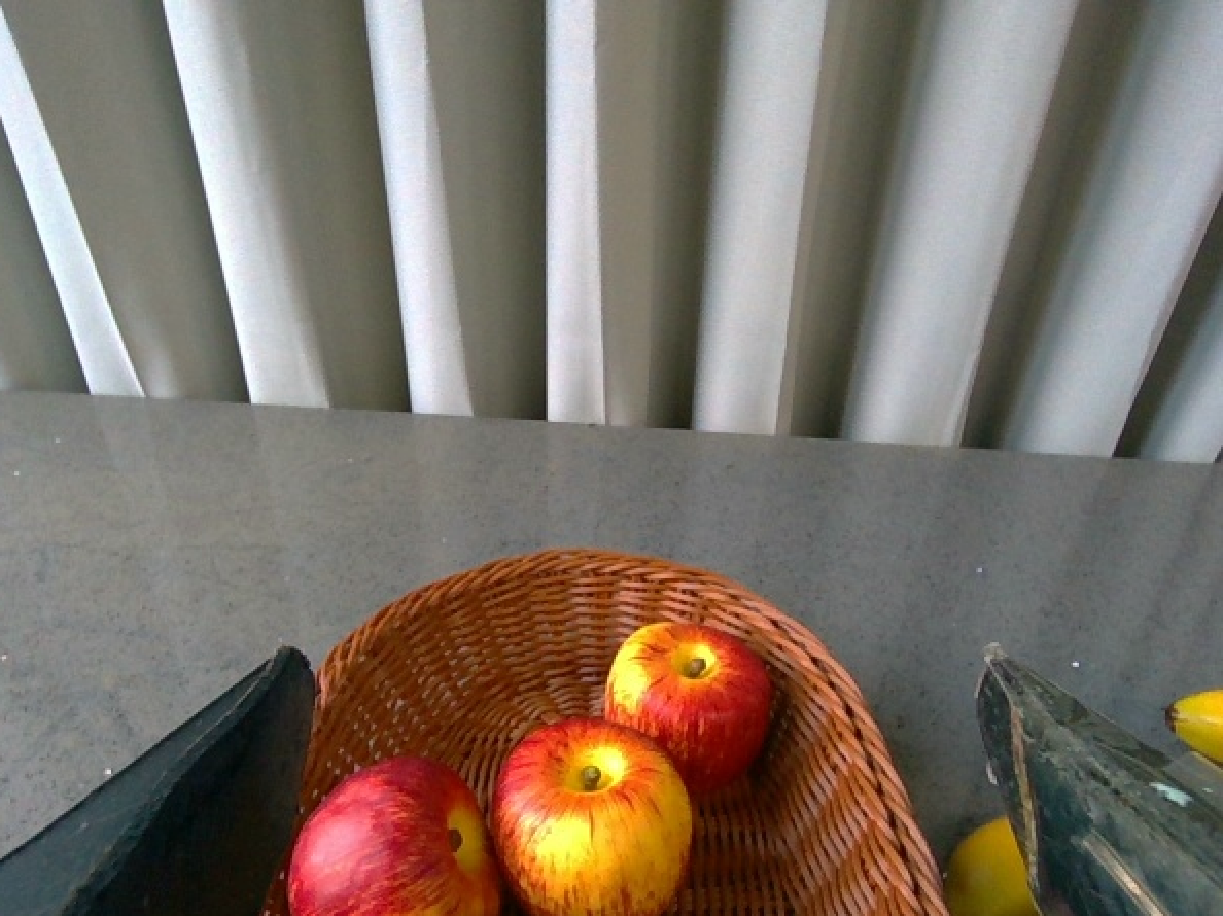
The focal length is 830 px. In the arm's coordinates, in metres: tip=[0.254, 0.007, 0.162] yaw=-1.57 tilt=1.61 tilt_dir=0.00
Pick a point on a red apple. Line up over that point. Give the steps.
Red apple: pixel (690, 684)
Spot straight below the gripper: below the image
Gap right in the image ~ 0.047 m
Gap up in the image ~ 0.182 m
Image right, in the arm's axes = (cos(yaw), sin(yaw)) = (cos(-1.57), sin(-1.57)) = (0.001, -1.000)
Image up, in the arm's axes = (-sin(yaw), cos(yaw)) = (1.000, 0.001)
Move = gap right * image right + gap up * image up = 0.047 * (0.001, -1.000) + 0.182 * (1.000, 0.001) = (0.182, -0.047) m
New position = tip + move = (0.254, 0.007) + (0.182, -0.047) = (0.436, -0.040) m
Length of the move = sqrt(0.182**2 + (-0.047)**2) = 0.188 m
Lined up to begin with (within 0.02 m)? 0.188 >= 0.02, so no
